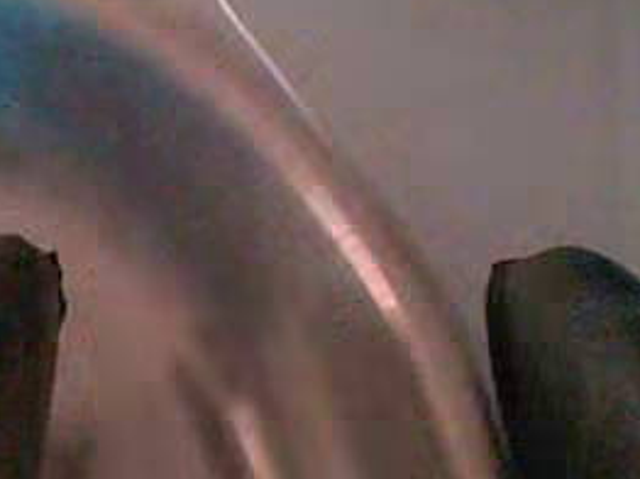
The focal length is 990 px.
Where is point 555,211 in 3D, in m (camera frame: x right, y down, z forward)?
(0.028, -0.004, 0.126)

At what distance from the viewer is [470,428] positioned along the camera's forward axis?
97 mm

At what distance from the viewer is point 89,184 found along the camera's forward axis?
12.5cm

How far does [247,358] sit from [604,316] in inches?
1.79

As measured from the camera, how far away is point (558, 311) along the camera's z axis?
0.277ft

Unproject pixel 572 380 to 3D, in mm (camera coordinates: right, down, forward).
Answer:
(19, 11, 81)

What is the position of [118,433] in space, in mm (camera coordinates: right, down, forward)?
(-24, 23, 114)

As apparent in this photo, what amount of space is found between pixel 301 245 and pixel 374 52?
3.8 cm

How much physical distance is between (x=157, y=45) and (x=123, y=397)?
0.04 m

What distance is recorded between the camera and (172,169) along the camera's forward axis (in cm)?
12.1

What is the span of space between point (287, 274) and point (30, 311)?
0.116 feet

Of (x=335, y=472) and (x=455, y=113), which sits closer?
(x=335, y=472)

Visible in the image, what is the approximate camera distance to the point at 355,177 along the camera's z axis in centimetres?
11.8

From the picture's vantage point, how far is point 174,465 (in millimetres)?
112

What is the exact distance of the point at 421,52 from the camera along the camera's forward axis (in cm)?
14.0

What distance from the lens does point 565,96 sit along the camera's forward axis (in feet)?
0.46

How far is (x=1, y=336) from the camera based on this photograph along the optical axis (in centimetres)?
7.6

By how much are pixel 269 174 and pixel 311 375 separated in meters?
0.02
